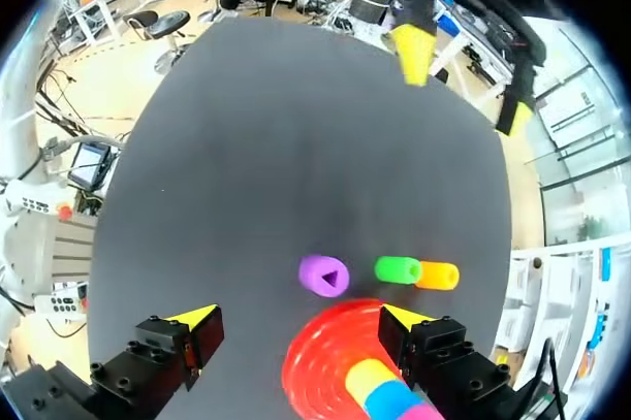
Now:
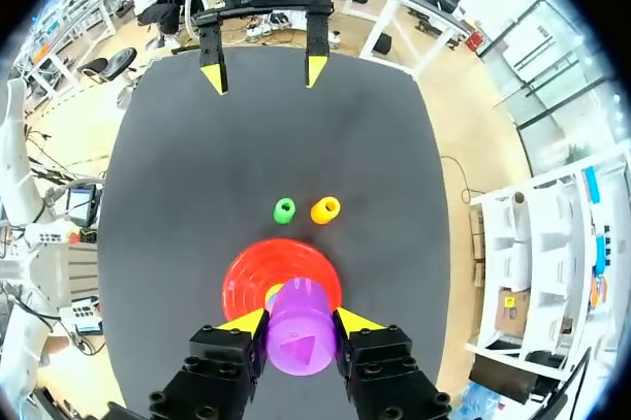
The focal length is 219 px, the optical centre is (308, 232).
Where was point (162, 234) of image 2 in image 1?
[199, 256]
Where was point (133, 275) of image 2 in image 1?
[140, 300]
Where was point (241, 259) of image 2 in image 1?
[329, 326]
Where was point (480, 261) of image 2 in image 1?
hidden
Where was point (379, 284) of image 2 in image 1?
hidden
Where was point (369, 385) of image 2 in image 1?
on the gripper
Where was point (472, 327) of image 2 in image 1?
hidden
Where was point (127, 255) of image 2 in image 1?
[134, 268]
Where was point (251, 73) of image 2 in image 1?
[358, 66]
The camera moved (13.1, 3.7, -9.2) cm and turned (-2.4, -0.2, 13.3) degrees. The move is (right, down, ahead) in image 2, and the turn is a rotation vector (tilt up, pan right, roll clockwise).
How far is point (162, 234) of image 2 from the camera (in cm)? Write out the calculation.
In image 1: (199, 256)
Lens distortion: too large to triangulate
Estimated depth ≈ 29.1 cm
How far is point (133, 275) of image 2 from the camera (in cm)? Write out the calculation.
In image 1: (140, 300)
Lens distortion: too large to triangulate
Estimated depth ≈ 27.5 cm
